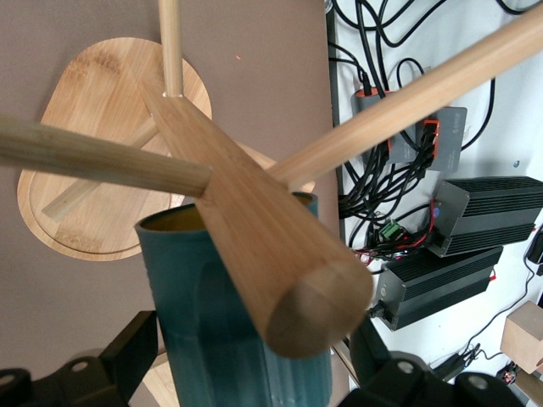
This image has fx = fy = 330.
**Question:** Which has the larger distance to the camera, the cup @ [200, 315] or pixel [284, 348]? Tell me briefly.
**Answer:** Probably the cup @ [200, 315].

**Question:** Could you tell me how far apart the cup @ [200, 315] and pixel [303, 153] really are? Answer in a sentence.
**Answer:** They're about 0.059 m apart.

**Question:** Please identify which of pixel [195, 137] and pixel [526, 83] is nearest the camera. Answer in a sentence.
**Answer:** Pixel [195, 137] is nearer the lens.

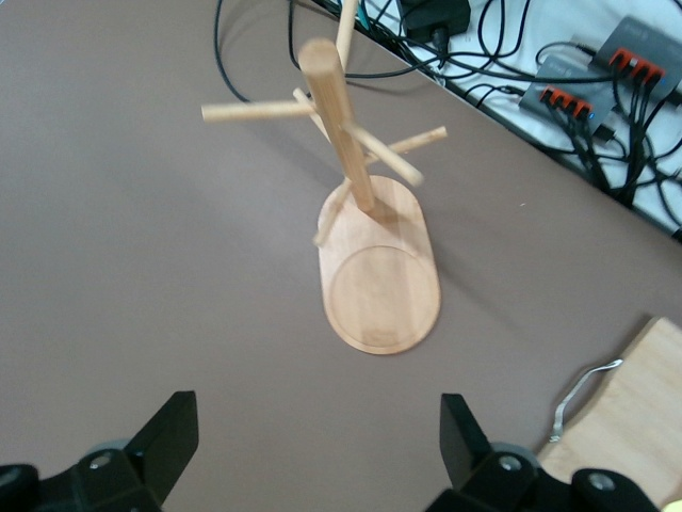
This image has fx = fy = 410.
**Question:** Which has the larger distance to the camera, pixel [385, 297] or pixel [157, 63]? Tell me briefly.
**Answer:** Probably pixel [157, 63].

**Question:** Could you tell me how far apart pixel [385, 297] and pixel [355, 191] really are? Answer in a sentence.
**Answer:** They're about 0.132 m apart.

**Question:** Please identify which of pixel [609, 314] and pixel [113, 222] is nearest the camera. Answer in a sentence.
**Answer:** Pixel [609, 314] is nearer the lens.

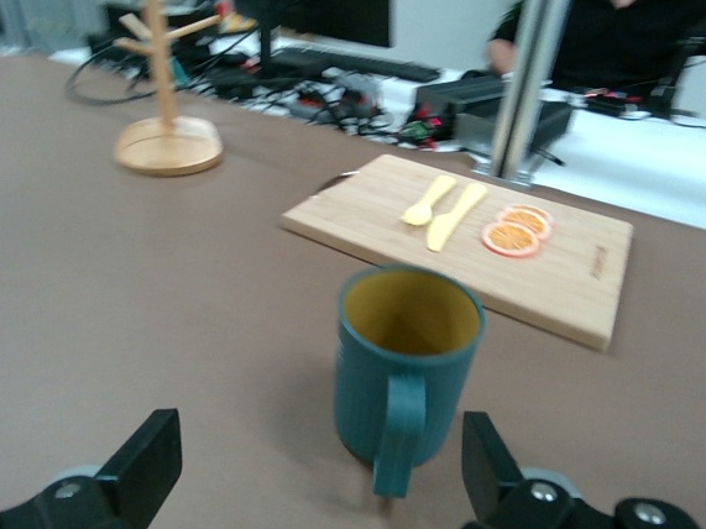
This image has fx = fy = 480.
**Question:** Which has the larger distance to the camera, pixel [397, 524] or pixel [697, 272]? Tell me briefly.
**Answer:** Probably pixel [697, 272].

**Question:** Could you tell me how far apart pixel [341, 198] and the cup @ [408, 365] really are? Answer in a sentence.
**Answer:** They're about 0.348 m apart.

**Question:** Please identify which of the cup @ [408, 365] and pixel [449, 234] is nearest the camera. Answer in a sentence.
**Answer:** The cup @ [408, 365] is nearer the lens.

